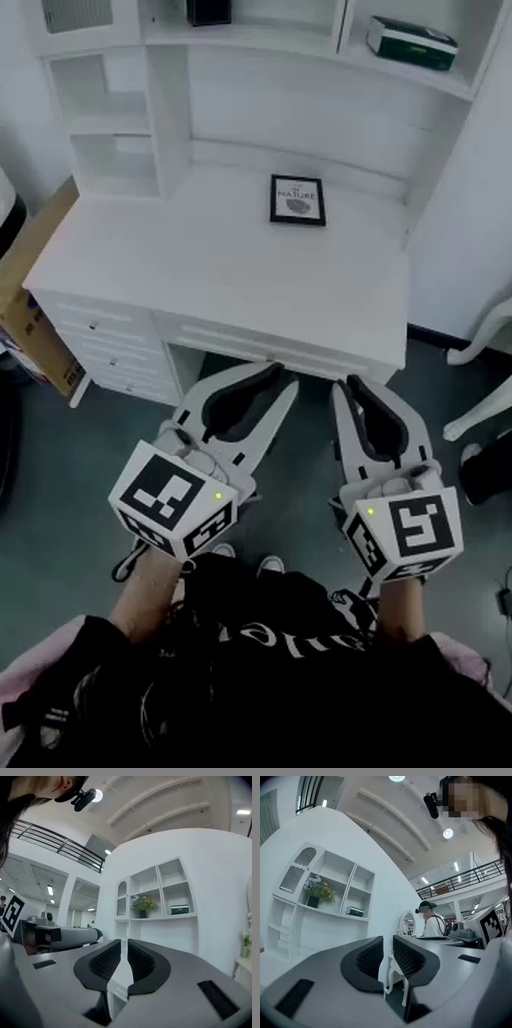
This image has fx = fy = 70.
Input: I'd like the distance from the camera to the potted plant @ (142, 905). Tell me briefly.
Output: 3.0 ft from the camera.
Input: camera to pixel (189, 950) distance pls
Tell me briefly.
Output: It's 1.9 ft away.
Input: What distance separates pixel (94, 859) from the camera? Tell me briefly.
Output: Approximately 9.0 ft.
